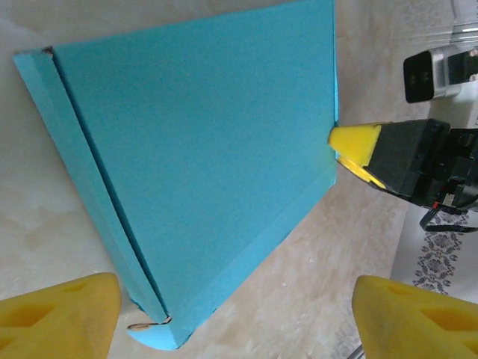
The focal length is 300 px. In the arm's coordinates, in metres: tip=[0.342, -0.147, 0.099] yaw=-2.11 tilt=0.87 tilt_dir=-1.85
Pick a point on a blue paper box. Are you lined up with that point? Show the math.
Blue paper box: at (190, 127)
Where the gripper would land if it went straight down: (138, 237)
Error right in the picture ≈ 0.032 m
Error up in the picture ≈ 0.046 m
Picture right, in the arm's axes = (cos(yaw), sin(yaw)) = (cos(-2.11), sin(-2.11)) = (-0.513, -0.858)
Picture up, in the arm's axes = (-sin(yaw), cos(yaw)) = (0.858, -0.513)
Move = error right * picture right + error up * picture up = 0.032 * (-0.513, -0.858) + 0.046 * (0.858, -0.513) = (0.023, -0.051) m
Goal = tip + move = (0.342, -0.147) + (0.023, -0.051) = (0.365, -0.198) m
Length of the move = sqrt(0.023^2 + (-0.051)^2) = 0.056 m
Lined up (within 0.02 m)? 0.056 >= 0.02, so no
